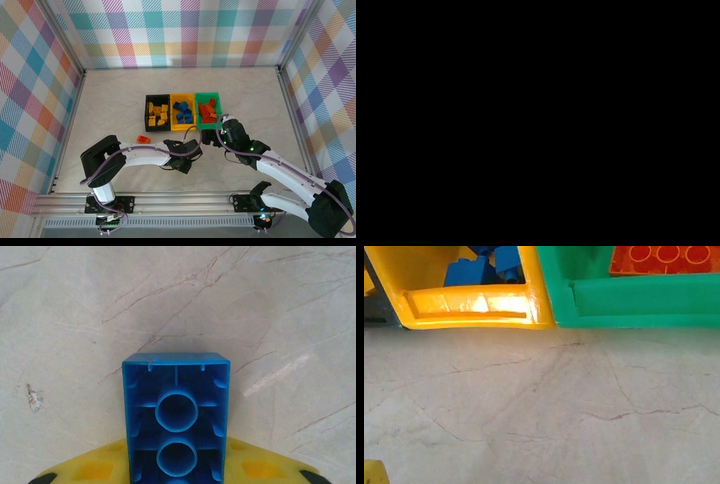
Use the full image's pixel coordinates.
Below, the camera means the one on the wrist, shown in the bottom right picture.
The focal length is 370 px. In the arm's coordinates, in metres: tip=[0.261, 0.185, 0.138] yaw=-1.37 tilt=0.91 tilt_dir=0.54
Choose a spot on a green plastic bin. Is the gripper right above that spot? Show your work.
Green plastic bin: pixel (672, 302)
Going straight down, the gripper lands at: (651, 481)
Gap right in the image ≈ 0.026 m
Gap up in the image ≈ 0.082 m
Image right, in the arm's axes = (cos(yaw), sin(yaw)) = (cos(-1.37), sin(-1.37)) = (0.199, -0.980)
Image up, in the arm's axes = (-sin(yaw), cos(yaw)) = (0.980, 0.199)
Move = gap right × image right + gap up × image up = 0.026 × (0.199, -0.980) + 0.082 × (0.980, 0.199) = (0.086, -0.009) m
Goal = tip + move = (0.261, 0.185) + (0.086, -0.009) = (0.347, 0.176) m
Length of the move = √(0.086² + (-0.009)²) = 0.086 m
Lined up (within 0.02 m)? 0.086 ≥ 0.02, so no
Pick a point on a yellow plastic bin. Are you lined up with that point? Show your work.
Yellow plastic bin: pixel (469, 305)
Going straight down, the gripper lands at: (651, 481)
Gap right in the image ≈ -0.096 m
Gap up in the image ≈ 0.105 m
Image right, in the arm's axes = (cos(yaw), sin(yaw)) = (cos(-1.37), sin(-1.37)) = (0.199, -0.980)
Image up, in the arm's axes = (-sin(yaw), cos(yaw)) = (0.980, 0.199)
Move = gap right × image right + gap up × image up = -0.096 × (0.199, -0.980) + 0.105 × (0.980, 0.199) = (0.084, 0.115) m
Goal = tip + move = (0.261, 0.185) + (0.084, 0.115) = (0.345, 0.300) m
Length of the move = √(0.084² + 0.115²) = 0.142 m
Lined up (within 0.02 m)? 0.142 ≥ 0.02, so no
